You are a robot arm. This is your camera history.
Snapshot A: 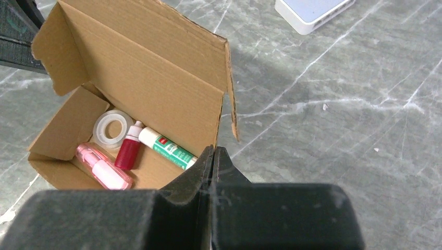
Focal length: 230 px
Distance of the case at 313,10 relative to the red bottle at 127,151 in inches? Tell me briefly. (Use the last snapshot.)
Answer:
About 11.7 in apart.
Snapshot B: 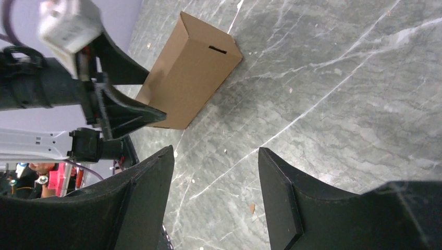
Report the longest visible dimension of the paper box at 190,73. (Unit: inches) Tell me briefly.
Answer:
I'd say 7.3 in.
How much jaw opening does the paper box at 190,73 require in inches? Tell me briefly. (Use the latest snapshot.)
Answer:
The paper box at 190,73: about 3.8 in.
